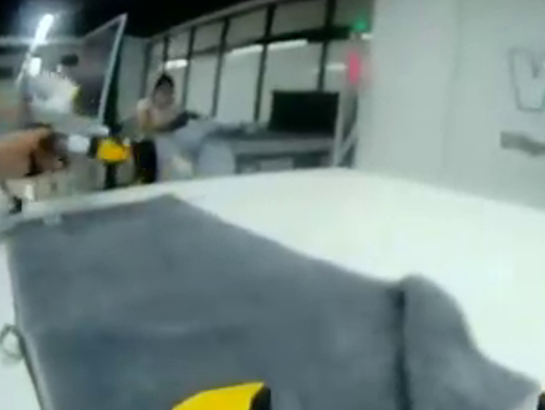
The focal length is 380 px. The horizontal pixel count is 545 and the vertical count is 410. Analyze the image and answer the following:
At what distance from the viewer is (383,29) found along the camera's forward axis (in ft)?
8.887

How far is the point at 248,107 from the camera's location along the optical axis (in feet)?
15.832

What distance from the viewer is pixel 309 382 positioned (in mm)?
231

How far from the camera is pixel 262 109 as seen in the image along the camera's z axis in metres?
4.653

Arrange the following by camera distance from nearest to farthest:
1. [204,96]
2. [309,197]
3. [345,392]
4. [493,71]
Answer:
[345,392] < [309,197] < [493,71] < [204,96]

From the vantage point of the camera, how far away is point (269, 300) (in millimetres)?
345

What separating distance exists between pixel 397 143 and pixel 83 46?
94.31 inches

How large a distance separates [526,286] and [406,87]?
2.582 metres

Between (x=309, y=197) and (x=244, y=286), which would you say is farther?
(x=309, y=197)

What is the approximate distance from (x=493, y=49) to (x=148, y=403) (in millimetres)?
2857

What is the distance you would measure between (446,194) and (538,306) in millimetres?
671

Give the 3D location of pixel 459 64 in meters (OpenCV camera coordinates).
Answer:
(1.298, -1.058, 2.424)

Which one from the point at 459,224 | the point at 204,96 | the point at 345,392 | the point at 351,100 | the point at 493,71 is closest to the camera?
the point at 345,392

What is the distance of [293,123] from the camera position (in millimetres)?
3564

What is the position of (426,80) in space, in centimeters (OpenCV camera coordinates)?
(108.4, -93.4, 254.6)

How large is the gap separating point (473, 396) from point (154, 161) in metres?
3.120

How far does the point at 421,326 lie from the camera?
9.71 inches

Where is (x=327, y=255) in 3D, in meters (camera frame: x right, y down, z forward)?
(0.067, 0.062, 0.466)

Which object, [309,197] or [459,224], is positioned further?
[309,197]

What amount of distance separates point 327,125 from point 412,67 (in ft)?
2.919

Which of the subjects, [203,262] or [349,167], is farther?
[349,167]

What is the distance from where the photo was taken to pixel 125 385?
220mm

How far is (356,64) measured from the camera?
273.4 cm
